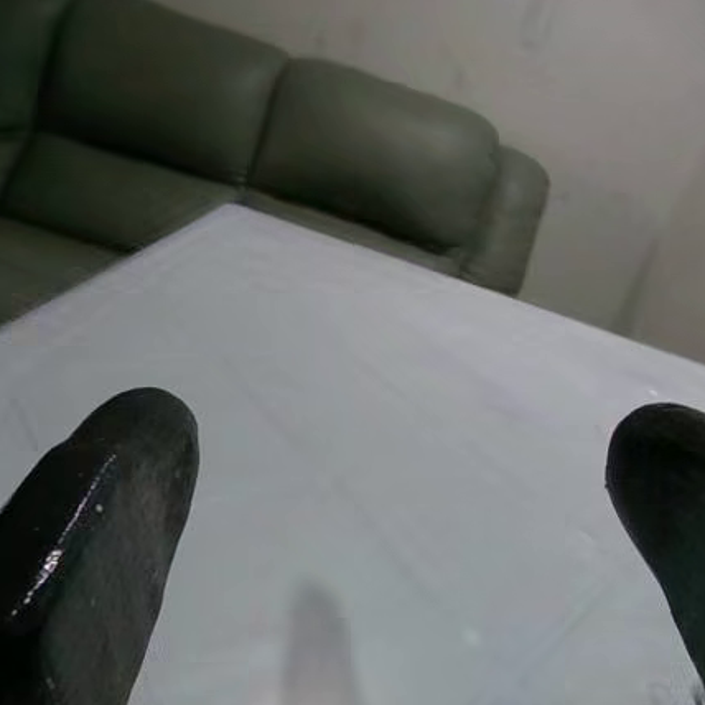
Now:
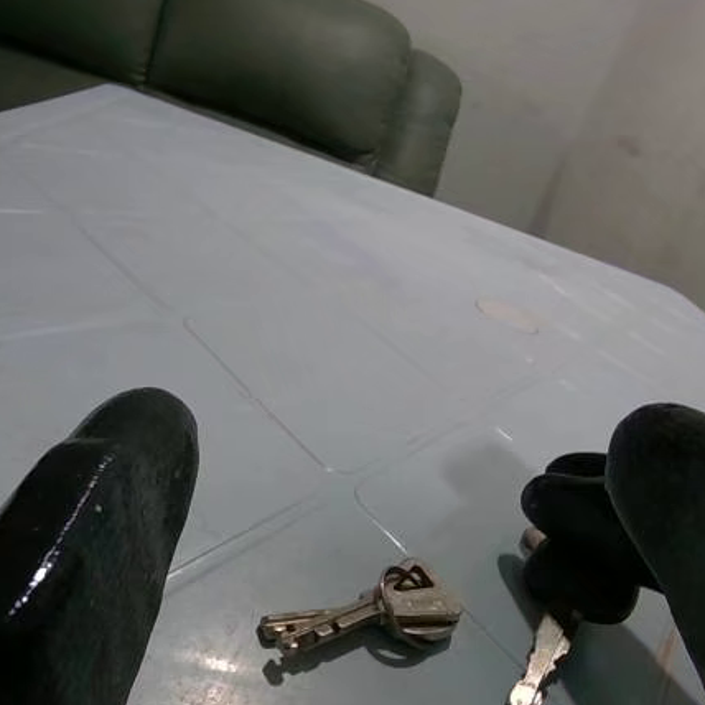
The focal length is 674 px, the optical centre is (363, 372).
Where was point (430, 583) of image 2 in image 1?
out of view
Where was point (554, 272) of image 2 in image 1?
[665, 386]
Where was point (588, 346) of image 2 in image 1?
out of view
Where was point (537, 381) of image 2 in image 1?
hidden
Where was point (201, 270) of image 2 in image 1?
[343, 421]
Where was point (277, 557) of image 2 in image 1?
out of view
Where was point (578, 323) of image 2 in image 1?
hidden
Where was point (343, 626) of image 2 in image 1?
out of view
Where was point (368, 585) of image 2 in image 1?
out of view
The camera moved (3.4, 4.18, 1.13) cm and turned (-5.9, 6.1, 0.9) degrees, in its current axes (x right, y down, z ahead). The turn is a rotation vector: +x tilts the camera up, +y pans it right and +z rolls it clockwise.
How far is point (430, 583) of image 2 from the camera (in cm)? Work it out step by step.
Match in image 1: out of view, so can't triangulate
Depth by eye: about 18.6 cm
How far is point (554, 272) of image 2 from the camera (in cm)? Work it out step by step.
Match in image 1: (665, 386)
Lens distortion: small
Corrected for the turn = (665, 386) rotated by (5.9, -6.1, -0.9) degrees = (583, 313)
Disparity in y = 313 - 272 = 41 px
Pixels from centre = 313 - 372 = -59 px
Depth = (focal length * move down - pixels from centre * move ahead) / disparity = (674 * 4.18 - (-59) * 1.13) / 41 = (2817.32 - (-66.67)) / 41 = 2883.99 / 41 = 70.3 cm
